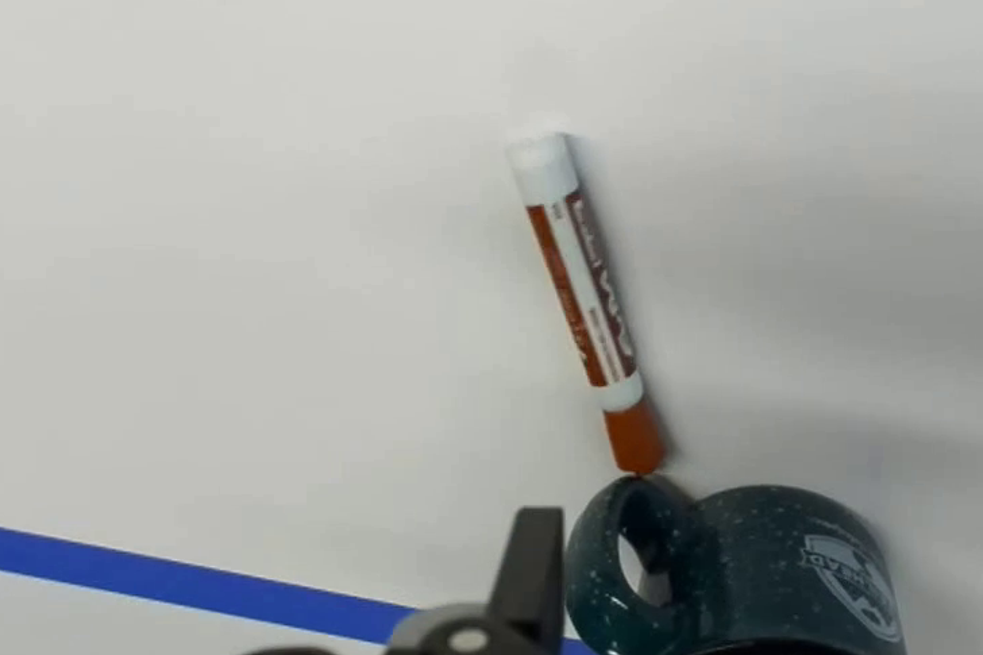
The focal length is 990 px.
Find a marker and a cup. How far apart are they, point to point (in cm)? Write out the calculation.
Marker: at (543, 168), depth ≈ 30.6 cm
Cup: at (766, 647), depth ≈ 28.6 cm
Offset in the image plane ≈ 15.9 cm
Depth offset = 30.6 - 28.6 = 2.0 cm
Distance = √(offset in the image plane² + depth offset²) = √(15.9² + 2.0²) = 16.0 cm
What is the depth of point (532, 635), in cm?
12.6
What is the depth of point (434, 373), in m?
0.35
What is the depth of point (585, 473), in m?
0.37
